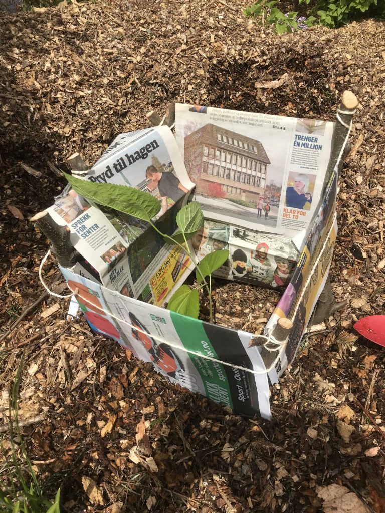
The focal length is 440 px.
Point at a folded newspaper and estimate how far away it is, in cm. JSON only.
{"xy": [125, 234], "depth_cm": 68.6}
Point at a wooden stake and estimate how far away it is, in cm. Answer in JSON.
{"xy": [341, 131], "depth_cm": 66.7}
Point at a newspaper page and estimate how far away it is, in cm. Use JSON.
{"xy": [308, 277], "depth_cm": 64.7}
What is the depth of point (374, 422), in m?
0.694
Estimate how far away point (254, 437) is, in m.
0.688
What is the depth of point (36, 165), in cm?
99.0
